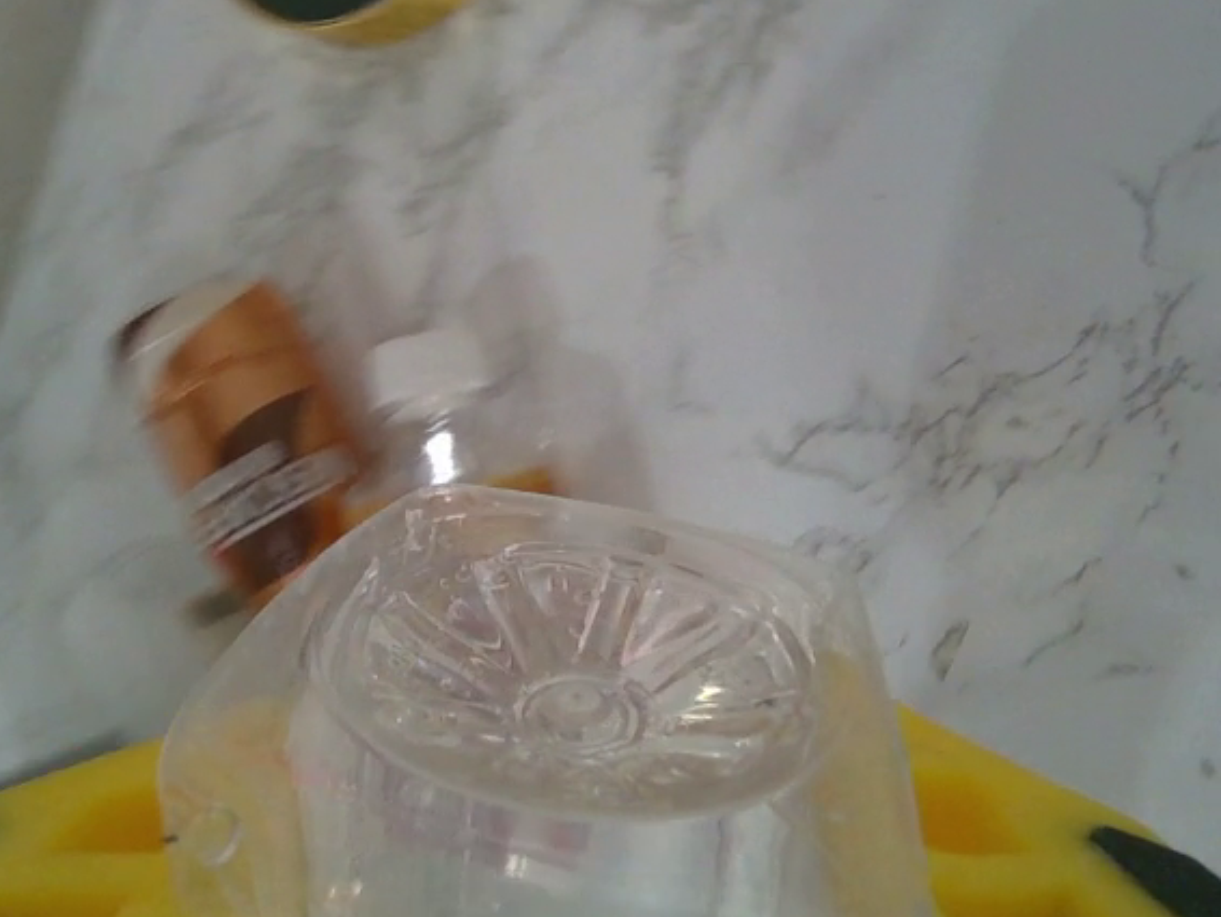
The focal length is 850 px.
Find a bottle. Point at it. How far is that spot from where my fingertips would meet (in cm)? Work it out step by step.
Where the fingertips would meet: at (535, 740), depth ~ 9.3 cm
Bottle: at (216, 361), depth ~ 26.4 cm
Ahead = object depth - fingertip depth = 26.4 - 9.3 = 17.1 cm
Right of the fingertips ~ -9.8 cm
Down from the fingertips ~ -5.2 cm
Total distance = sqrt(ahead**2 + right**2 + down**2) = sqrt(17.1**2 + (-9.8)**2 + (-5.2)**2) = 20.4 cm
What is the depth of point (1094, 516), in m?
0.175
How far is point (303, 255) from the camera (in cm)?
30.1
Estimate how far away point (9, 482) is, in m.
0.446
